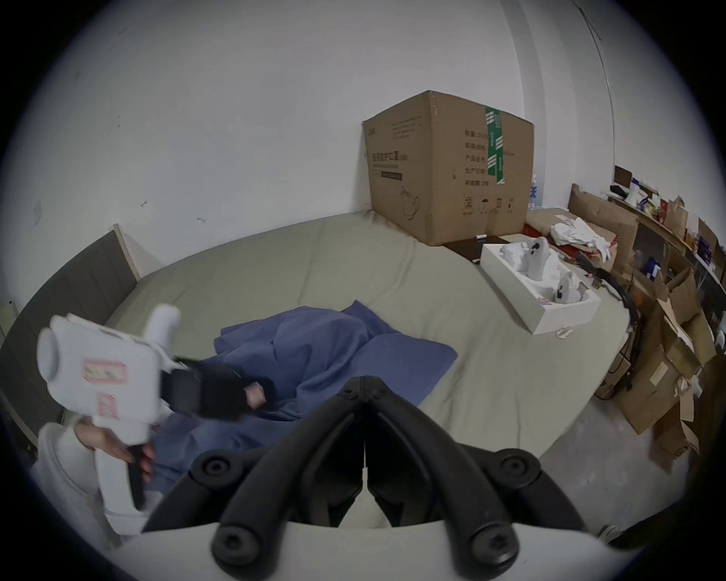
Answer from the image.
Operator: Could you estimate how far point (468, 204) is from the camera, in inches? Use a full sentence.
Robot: From where the picture was taken, point (468, 204) is about 24.7 inches away.
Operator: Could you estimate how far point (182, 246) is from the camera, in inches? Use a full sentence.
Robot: From where the picture was taken, point (182, 246) is about 35.6 inches away.
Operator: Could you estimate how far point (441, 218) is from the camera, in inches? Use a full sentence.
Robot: From where the picture was taken, point (441, 218) is about 24.9 inches away.
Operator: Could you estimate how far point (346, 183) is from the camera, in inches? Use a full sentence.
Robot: From where the picture was taken, point (346, 183) is about 41.2 inches away.
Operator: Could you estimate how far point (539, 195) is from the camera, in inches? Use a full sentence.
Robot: From where the picture was taken, point (539, 195) is about 49.2 inches away.
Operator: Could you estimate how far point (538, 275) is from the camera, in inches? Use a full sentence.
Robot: From where the picture was taken, point (538, 275) is about 14.9 inches away.
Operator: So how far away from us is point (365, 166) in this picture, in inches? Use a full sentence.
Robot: Relative to the camera, point (365, 166) sits at a depth of 40.4 inches.
